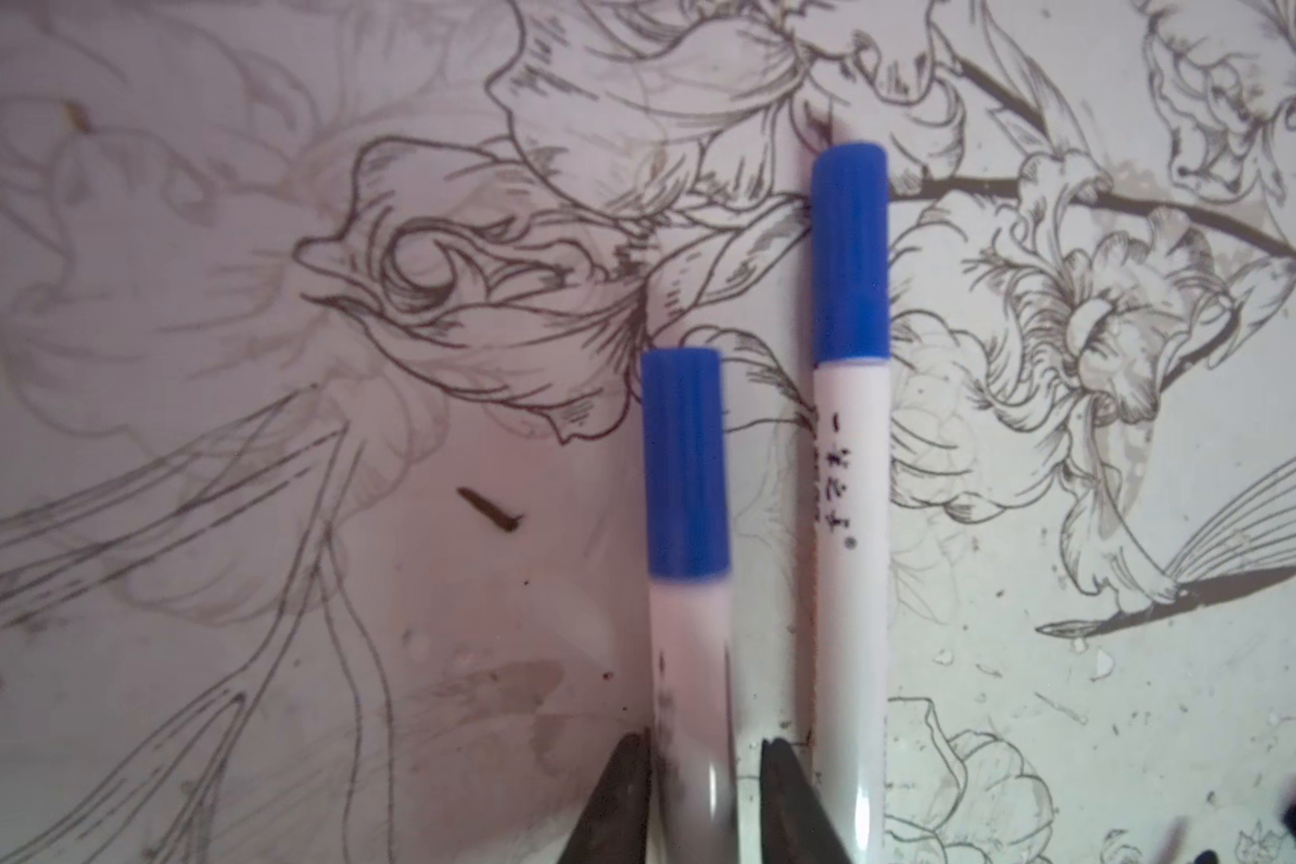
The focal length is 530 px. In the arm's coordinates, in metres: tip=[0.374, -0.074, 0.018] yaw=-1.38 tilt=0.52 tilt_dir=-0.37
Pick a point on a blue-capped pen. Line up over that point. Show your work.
Blue-capped pen: at (687, 642)
Where the gripper would land: (699, 772)
Offset right in the image ≈ -0.003 m
Offset up in the image ≈ 0.024 m
Image right, in the arm's axes = (cos(yaw), sin(yaw)) = (cos(-1.38), sin(-1.38)) = (0.190, -0.982)
Image up, in the arm's axes = (-sin(yaw), cos(yaw)) = (0.982, 0.190)
Move = offset right × image right + offset up × image up = -0.003 × (0.190, -0.982) + 0.024 × (0.982, 0.190) = (0.023, 0.008) m
Goal = tip + move = (0.374, -0.074) + (0.023, 0.008) = (0.397, -0.066) m
Distance to move = √(0.023² + 0.008²) = 0.024 m
Lined up to begin with (within 0.02 m)? 0.024 ≥ 0.02, so no
